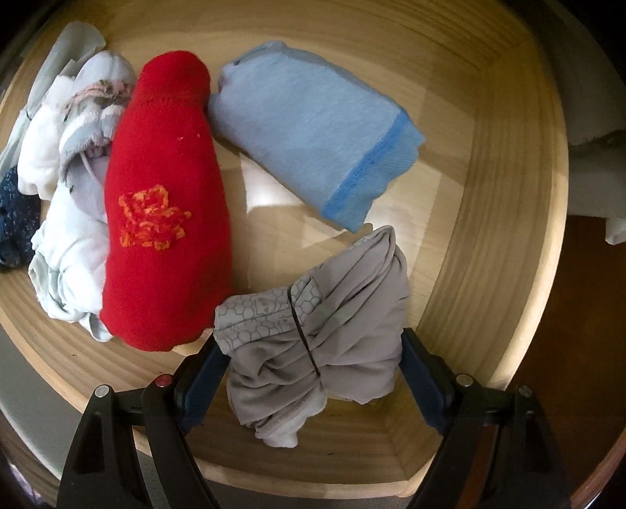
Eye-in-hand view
Give me the range from the camera to the spot at pixel 189,385. Report lengths in inches.
2.5 inches

What's the camera depth reading for the spot at pixel 456,118? Report lengths in inches.
3.7 inches

What's the camera's distance to the spot at pixel 408,352? Report lengths in inches.
3.3 inches

I want to know how far the spot at pixel 428,156 is from the camera. Report lengths in inches.
3.9 inches

Estimate the distance between the camera and the spot at pixel 362,63. Report lengths in inches.
3.4 inches

Let me know the depth of the spot at pixel 240,321. Report lengths in inches.
3.2 inches

What's the range from the camera to the spot at pixel 285,334? Report lengths in inches.
3.1 inches

